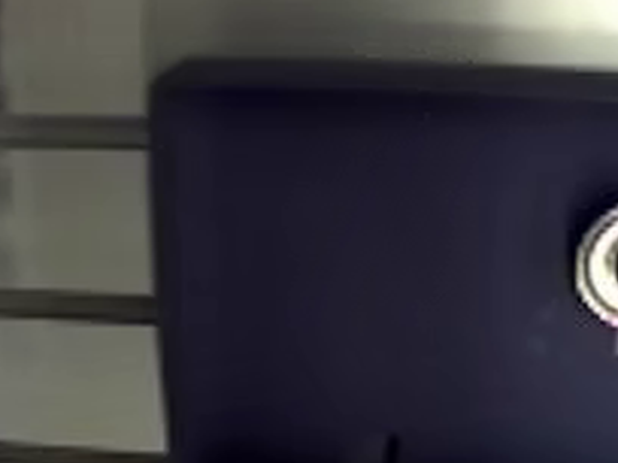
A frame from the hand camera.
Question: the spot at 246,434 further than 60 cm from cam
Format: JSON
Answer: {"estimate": false}

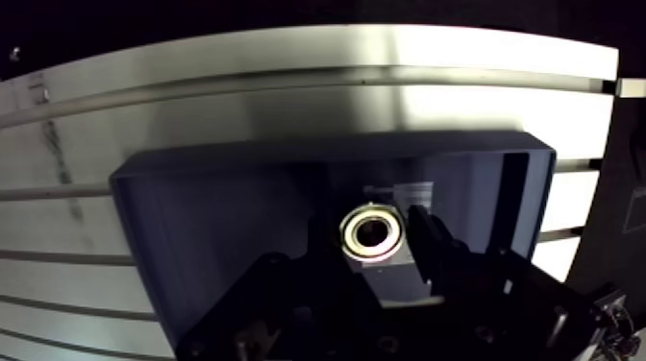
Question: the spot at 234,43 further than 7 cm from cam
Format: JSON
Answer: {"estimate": true}

